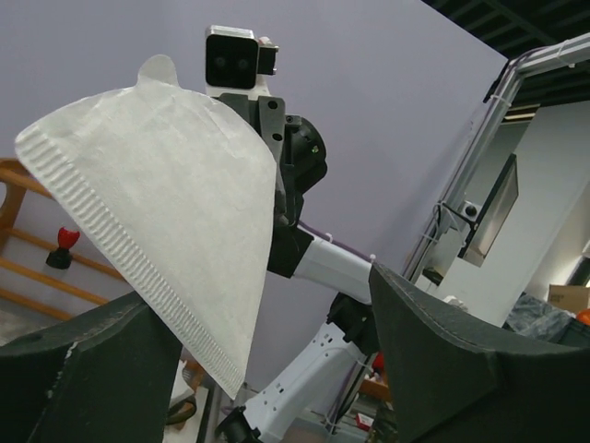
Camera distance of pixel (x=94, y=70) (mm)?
695

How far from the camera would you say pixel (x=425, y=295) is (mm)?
106

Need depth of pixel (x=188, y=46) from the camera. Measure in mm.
701

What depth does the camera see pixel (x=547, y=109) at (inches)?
123.2

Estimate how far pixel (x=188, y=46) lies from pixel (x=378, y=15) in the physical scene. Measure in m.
0.383

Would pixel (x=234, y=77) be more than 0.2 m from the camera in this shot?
Yes

